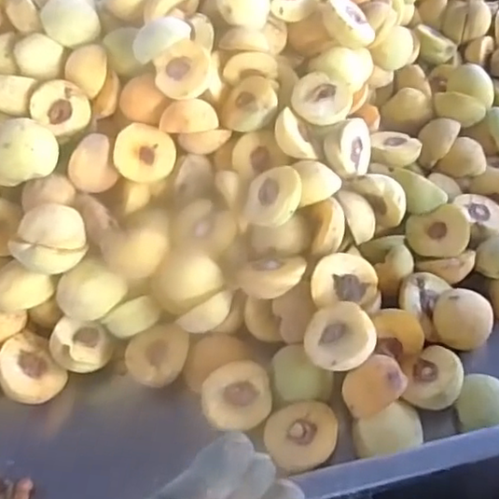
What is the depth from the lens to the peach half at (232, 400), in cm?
52.9
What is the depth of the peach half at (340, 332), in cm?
53.8
